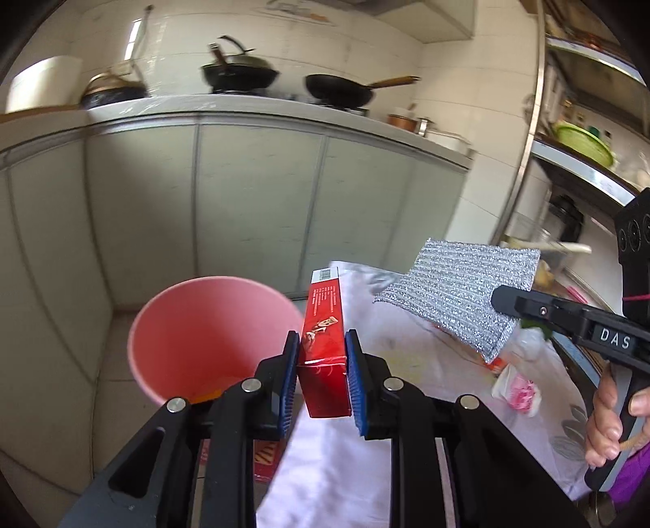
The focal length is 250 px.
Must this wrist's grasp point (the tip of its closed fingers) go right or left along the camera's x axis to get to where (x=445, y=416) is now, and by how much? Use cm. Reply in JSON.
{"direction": "right", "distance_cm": 4.1}

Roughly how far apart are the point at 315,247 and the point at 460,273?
79.1cm

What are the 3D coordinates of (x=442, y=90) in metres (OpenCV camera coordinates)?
(0.679, -1.056, 1.013)

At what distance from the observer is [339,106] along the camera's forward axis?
2.868 ft

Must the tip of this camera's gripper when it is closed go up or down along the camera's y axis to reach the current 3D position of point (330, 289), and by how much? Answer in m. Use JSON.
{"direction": "up", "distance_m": 0.025}

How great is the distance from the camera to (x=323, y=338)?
122mm

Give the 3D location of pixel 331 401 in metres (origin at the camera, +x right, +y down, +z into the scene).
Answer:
(0.004, 0.064, 0.117)

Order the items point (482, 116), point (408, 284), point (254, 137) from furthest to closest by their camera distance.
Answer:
point (482, 116)
point (254, 137)
point (408, 284)

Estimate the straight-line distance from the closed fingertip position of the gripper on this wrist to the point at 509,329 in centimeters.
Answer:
13.0

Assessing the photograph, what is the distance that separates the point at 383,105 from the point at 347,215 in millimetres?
888

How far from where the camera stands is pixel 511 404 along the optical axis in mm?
252

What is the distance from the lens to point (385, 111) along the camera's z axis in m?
1.244

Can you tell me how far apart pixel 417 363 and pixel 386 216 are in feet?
2.597

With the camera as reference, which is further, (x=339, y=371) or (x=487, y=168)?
(x=487, y=168)

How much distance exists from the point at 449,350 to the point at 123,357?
0.936 meters

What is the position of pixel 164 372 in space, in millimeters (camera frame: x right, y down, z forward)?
(-223, 135, 282)

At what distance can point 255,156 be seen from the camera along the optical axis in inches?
26.46

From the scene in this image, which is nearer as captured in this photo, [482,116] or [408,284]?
[408,284]

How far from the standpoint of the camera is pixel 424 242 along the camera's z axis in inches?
46.58

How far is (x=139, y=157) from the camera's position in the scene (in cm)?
51.6

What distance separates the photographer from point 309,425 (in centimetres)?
20.9

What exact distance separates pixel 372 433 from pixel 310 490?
15.1 cm

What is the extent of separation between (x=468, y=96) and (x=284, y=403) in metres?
1.480

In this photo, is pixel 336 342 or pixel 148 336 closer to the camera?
pixel 336 342

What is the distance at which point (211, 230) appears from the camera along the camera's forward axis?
0.750 m

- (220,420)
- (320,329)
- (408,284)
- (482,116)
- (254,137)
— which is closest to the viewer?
(220,420)

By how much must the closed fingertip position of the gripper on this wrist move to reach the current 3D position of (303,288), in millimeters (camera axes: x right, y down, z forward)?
(-81, 16, 921)
